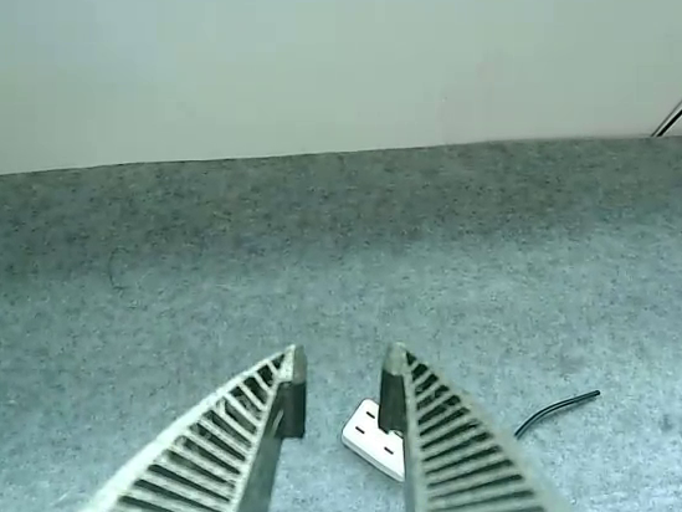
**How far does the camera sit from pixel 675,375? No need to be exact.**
16 inches

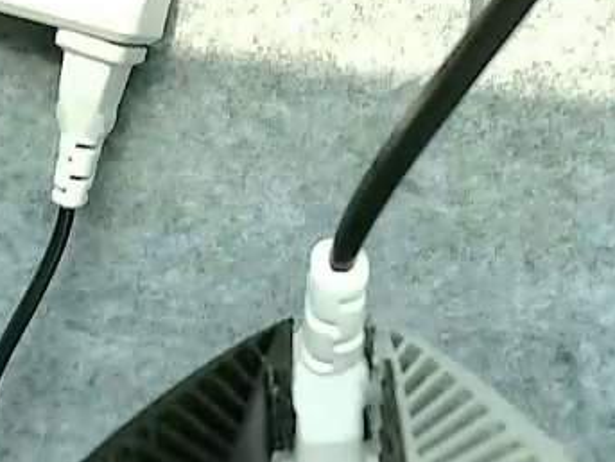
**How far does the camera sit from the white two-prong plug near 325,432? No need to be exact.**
5 inches

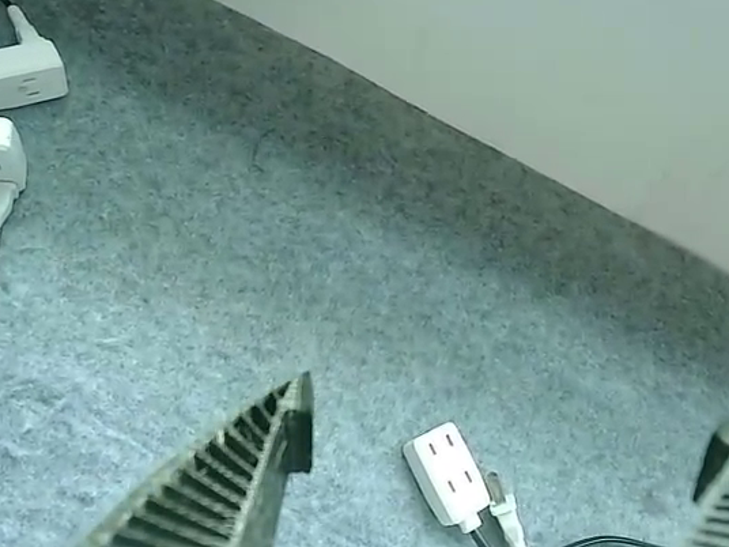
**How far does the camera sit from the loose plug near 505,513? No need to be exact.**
14 inches

